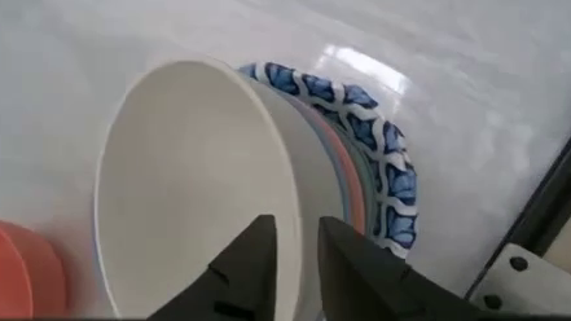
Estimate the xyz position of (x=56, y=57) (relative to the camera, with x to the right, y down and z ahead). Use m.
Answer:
(-0.224, -0.101, 0.393)

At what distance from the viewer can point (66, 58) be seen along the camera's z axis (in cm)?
39.0

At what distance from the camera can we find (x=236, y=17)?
1.140 feet

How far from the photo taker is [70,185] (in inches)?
14.79

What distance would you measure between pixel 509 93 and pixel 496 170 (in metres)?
0.05

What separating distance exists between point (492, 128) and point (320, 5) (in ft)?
0.50

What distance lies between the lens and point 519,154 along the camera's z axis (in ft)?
0.96

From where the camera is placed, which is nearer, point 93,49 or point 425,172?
point 425,172

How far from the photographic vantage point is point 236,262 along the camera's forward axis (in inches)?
3.01

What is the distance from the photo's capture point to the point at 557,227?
27.7 cm

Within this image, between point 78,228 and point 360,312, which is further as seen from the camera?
point 78,228

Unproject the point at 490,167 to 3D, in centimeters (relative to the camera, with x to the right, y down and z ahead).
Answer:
(13.8, 0.5, 29.8)

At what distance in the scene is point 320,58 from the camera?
1.070 ft

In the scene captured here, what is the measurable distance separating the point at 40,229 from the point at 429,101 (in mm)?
358

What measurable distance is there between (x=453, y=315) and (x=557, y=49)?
288 mm

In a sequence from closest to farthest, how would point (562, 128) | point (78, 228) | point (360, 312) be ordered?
1. point (360, 312)
2. point (562, 128)
3. point (78, 228)

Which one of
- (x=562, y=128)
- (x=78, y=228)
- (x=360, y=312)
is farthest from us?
(x=78, y=228)

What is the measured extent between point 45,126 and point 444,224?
1.187 feet

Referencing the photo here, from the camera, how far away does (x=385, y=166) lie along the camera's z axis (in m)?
0.26

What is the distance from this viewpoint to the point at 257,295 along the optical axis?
0.07m

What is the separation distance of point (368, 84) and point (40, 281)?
307 mm

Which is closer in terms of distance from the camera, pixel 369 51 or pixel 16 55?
pixel 369 51

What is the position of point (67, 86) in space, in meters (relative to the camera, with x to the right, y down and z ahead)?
(-0.208, -0.071, 0.387)
